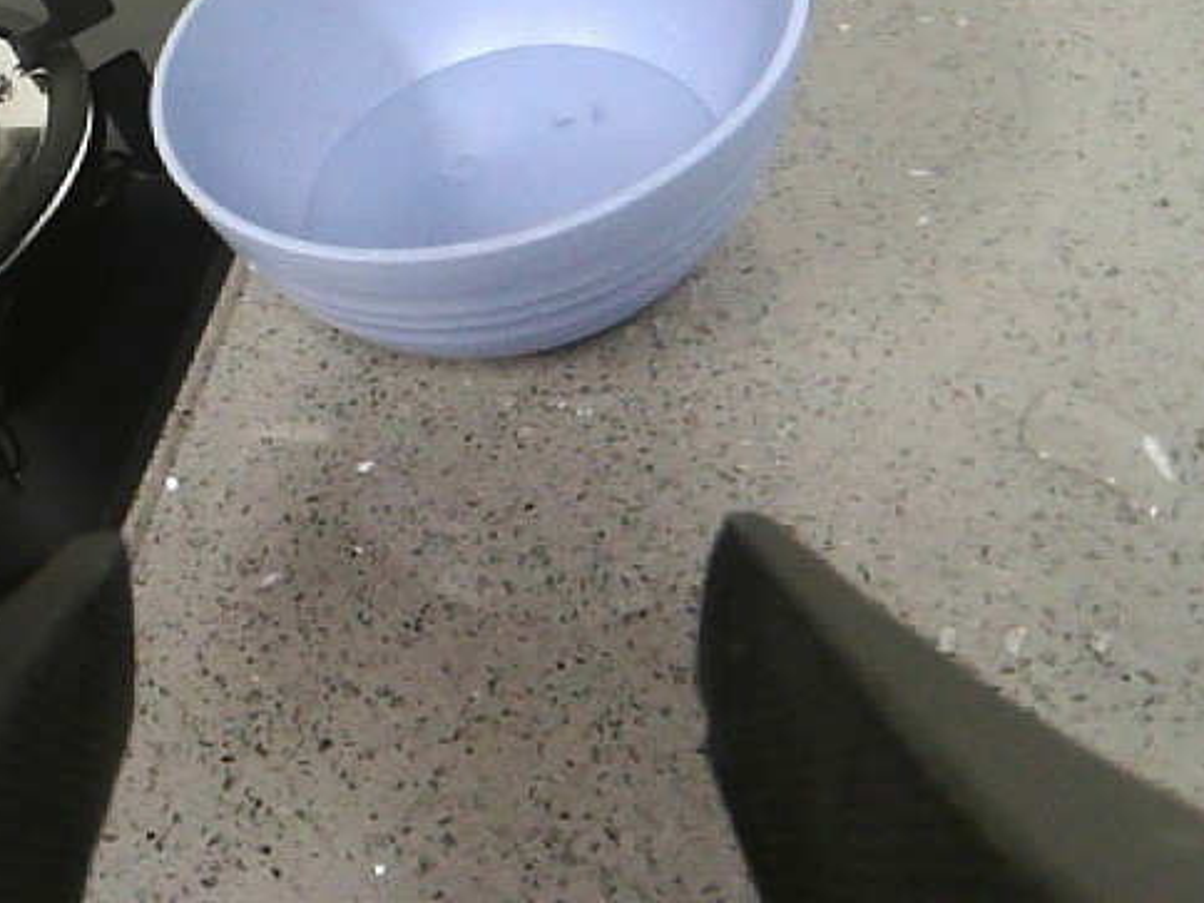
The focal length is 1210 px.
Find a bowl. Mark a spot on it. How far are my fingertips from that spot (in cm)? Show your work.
Where the fingertips would meet: at (434, 610), depth ≈ 11.7 cm
Bowl: at (476, 100), depth ≈ 34.7 cm
Ahead = object depth - fingertip depth = 34.7 - 11.7 = 23.0 cm
Right of the fingertips ≈ 1.3 cm
Down from the fingertips ≈ -8.3 cm
Total distance = √(ahead² + right² + down²) = √(23.0² + 1.3² + (-8.3)²) = 24.5 cm
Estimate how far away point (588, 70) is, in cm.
34.2
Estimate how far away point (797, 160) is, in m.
0.32
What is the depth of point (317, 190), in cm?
33.1
